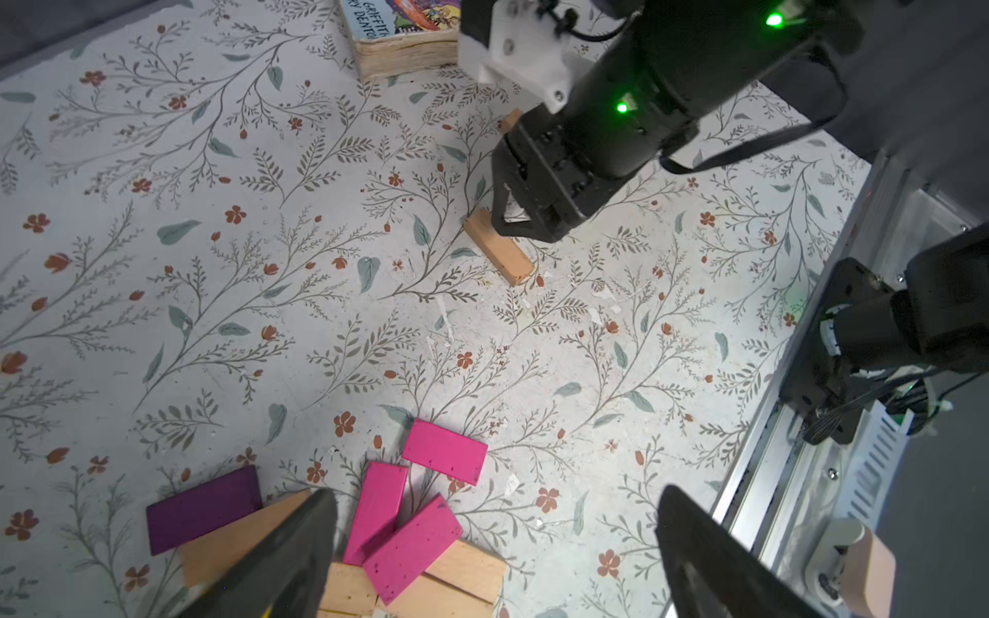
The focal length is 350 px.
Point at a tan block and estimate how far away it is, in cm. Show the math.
Position in the image: (472, 569)
Opposite edges: (441, 555), (501, 584)
Size in the image = √((501 - 441)² + (584 - 555)²) = 67 px
Physical size ≈ 4.6 cm
Distance from the camera = focal length × physical size / size in the image = 350 × 4.6 / 67 = 24.0 cm
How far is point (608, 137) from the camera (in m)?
0.18
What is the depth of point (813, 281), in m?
0.38
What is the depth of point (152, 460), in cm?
24.2
